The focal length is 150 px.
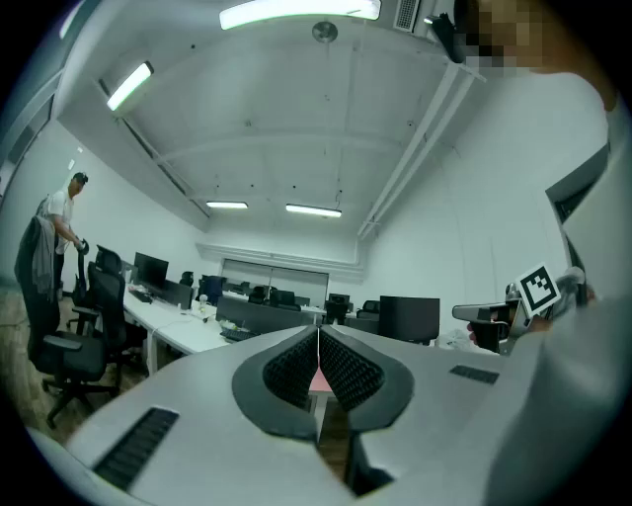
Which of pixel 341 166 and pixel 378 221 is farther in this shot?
pixel 378 221

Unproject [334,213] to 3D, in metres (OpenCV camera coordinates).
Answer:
(0.318, -0.803, 3.028)

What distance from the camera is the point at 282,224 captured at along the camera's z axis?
455.1cm

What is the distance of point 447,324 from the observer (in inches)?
45.67

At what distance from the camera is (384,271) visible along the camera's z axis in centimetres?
293.0

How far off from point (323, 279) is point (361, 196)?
8.319 ft

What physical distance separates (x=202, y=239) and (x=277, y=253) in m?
2.992

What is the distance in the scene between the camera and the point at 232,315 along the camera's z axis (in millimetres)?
1152

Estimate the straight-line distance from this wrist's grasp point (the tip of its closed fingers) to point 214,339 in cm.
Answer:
112.5

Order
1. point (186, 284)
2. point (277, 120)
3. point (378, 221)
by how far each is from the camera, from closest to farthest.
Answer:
point (277, 120)
point (186, 284)
point (378, 221)

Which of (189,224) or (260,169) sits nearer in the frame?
(260,169)

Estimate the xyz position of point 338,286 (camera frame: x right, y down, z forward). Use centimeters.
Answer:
(55.6, 97.3, 422.1)

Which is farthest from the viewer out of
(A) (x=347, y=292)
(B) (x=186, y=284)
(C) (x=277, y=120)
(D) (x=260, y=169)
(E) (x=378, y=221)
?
(A) (x=347, y=292)

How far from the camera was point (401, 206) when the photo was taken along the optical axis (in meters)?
2.568

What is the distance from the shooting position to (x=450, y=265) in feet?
4.232

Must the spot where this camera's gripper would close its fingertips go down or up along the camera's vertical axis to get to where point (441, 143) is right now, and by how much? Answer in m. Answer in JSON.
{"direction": "up", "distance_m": 1.512}

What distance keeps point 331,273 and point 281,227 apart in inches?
81.24

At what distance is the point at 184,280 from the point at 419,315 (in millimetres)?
3380

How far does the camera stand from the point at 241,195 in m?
3.582

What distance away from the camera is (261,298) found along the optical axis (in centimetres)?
276.7

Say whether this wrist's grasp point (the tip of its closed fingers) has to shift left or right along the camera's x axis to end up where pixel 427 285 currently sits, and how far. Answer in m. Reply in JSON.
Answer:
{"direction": "right", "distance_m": 1.377}

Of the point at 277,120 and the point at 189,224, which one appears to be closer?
the point at 277,120

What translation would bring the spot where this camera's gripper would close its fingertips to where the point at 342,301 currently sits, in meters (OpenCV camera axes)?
(0.509, 1.051, 3.098)

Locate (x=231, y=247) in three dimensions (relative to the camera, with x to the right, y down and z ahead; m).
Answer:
(-2.485, -0.141, 3.882)

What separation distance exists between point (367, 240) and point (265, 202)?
315.7 cm

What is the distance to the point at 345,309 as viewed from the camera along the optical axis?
3.153 m

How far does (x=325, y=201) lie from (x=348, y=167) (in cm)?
118.6
